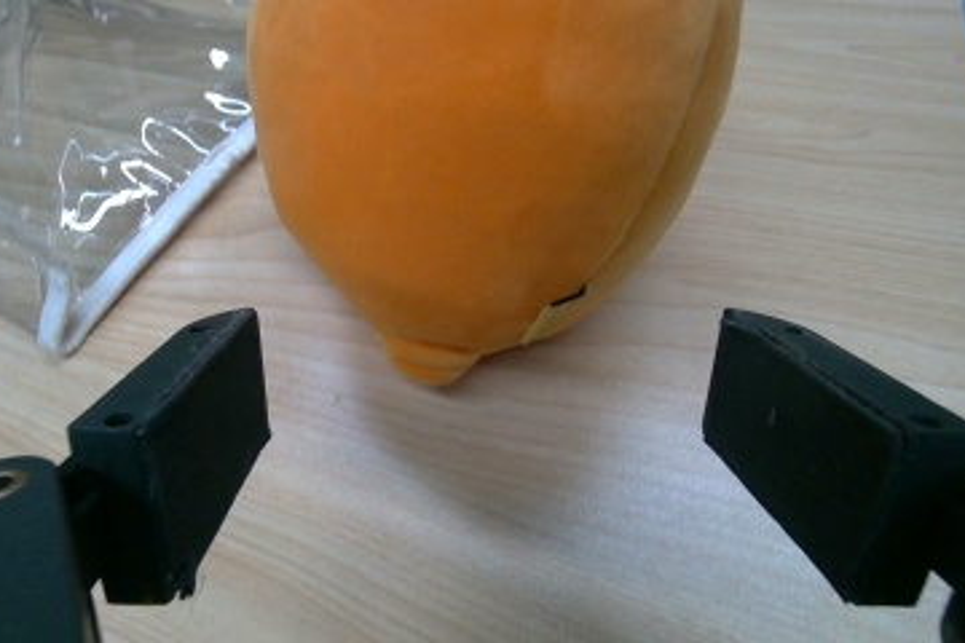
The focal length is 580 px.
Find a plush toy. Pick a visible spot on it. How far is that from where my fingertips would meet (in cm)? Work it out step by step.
Where the fingertips would meet: at (484, 355), depth ≈ 11.2 cm
Plush toy: at (486, 162), depth ≈ 10.3 cm
Forward = object depth - fingertip depth = 10.3 - 11.2 = -0.9 cm
Right of the fingertips ≈ 0.0 cm
Down from the fingertips ≈ -3.5 cm
Total distance = √(forward² + right² + down²) = √((-0.9)² + 0.0² + (-3.5)²) = 3.6 cm
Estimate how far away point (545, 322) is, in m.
0.130
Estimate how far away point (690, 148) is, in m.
0.107
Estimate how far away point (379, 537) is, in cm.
14.8
